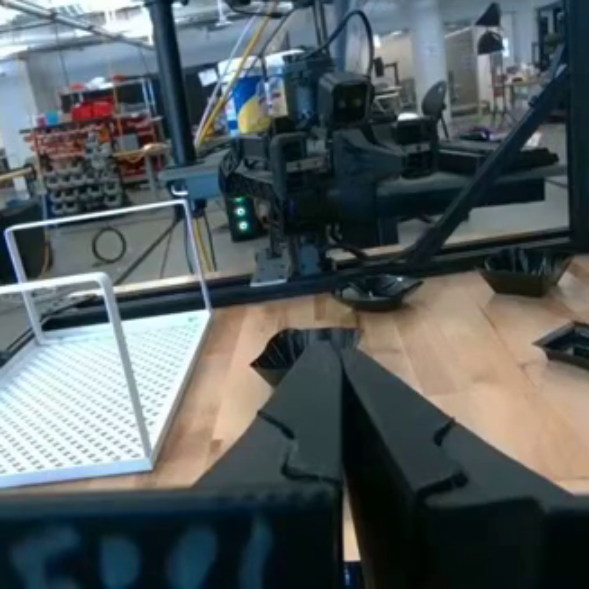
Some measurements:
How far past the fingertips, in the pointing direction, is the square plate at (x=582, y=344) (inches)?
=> approximately 10.2 inches
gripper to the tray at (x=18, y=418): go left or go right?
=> left
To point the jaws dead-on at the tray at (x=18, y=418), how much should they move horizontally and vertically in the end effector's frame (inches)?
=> left 8.5 inches; down 7.9 inches
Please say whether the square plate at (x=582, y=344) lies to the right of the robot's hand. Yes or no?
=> yes
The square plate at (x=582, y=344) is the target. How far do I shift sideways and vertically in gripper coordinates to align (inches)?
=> right 7.4 inches; down 5.0 inches
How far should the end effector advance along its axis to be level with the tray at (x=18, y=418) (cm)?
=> approximately 27.6 centimeters
